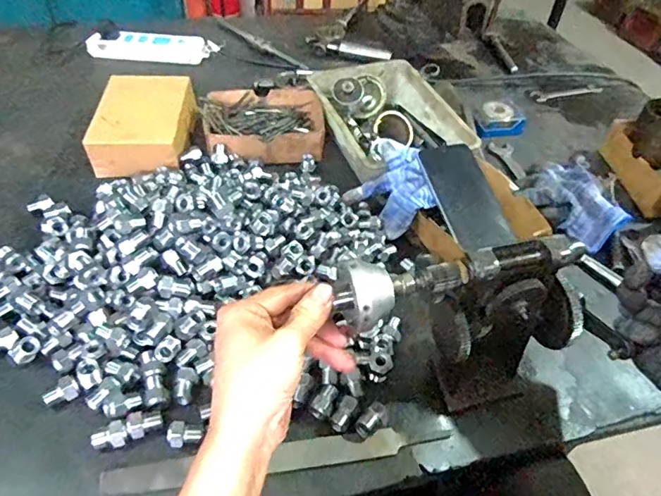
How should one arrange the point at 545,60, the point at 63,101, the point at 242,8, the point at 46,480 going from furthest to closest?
the point at 242,8 > the point at 545,60 > the point at 63,101 > the point at 46,480

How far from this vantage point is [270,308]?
33.6 centimetres

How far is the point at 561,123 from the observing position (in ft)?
2.777

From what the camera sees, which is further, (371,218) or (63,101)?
(63,101)

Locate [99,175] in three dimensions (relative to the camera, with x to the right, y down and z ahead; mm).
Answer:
(-316, -99, 673)

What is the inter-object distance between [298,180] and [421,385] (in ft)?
1.065

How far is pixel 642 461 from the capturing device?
99.7 cm

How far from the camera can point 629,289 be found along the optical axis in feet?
1.379

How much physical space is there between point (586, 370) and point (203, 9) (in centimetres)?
229.9

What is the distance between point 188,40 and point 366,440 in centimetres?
78.6

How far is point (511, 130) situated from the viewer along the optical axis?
31.26 inches

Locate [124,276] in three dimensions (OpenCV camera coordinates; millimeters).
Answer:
(-206, 29, 492)

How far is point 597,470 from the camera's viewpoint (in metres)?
1.026

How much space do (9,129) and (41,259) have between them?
0.321m

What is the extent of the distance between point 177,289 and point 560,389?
0.398m

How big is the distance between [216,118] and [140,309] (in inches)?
13.81

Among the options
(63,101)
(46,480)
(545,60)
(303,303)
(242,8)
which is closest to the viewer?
(303,303)

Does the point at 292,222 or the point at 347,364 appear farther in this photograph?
the point at 292,222

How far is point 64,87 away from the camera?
0.844 m

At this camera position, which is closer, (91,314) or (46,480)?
(46,480)

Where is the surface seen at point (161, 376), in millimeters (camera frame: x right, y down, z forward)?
(-158, 120, 460)

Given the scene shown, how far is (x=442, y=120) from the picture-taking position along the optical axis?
0.733 metres

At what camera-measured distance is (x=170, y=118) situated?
682 mm
